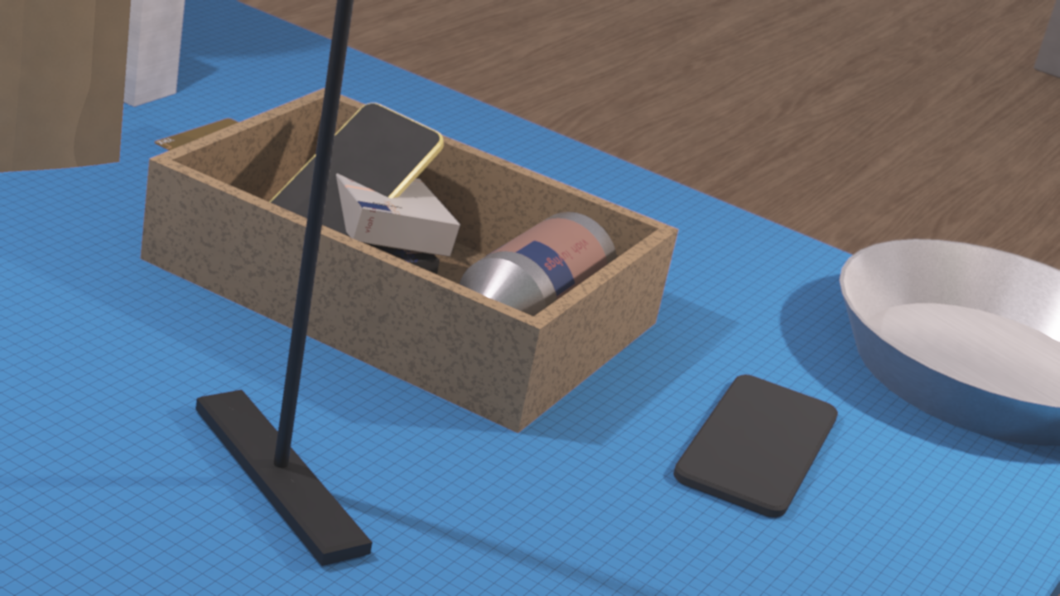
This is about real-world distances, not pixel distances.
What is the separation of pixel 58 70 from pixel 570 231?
47.6 centimetres

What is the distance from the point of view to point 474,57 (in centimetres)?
350.8

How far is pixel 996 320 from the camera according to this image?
4.453 ft

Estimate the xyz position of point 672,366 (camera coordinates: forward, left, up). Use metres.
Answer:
(1.210, -0.097, -0.046)

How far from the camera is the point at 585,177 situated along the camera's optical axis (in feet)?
4.808

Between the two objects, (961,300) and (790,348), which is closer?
(790,348)

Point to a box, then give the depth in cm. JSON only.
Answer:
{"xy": [397, 218], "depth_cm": 118.8}

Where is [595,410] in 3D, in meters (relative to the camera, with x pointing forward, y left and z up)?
(1.141, -0.042, -0.072)

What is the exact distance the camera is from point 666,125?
3374 mm

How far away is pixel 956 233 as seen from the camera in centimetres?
316.6

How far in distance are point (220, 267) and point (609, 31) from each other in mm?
2701

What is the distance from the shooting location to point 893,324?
1319 mm

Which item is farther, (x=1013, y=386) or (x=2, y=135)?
(x=1013, y=386)

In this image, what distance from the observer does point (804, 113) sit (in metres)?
3.567

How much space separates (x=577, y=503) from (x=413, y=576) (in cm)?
13.0

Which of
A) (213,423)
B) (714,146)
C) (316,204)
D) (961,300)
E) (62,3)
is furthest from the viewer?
(714,146)

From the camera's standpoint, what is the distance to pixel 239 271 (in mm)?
1167

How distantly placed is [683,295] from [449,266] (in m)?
0.175
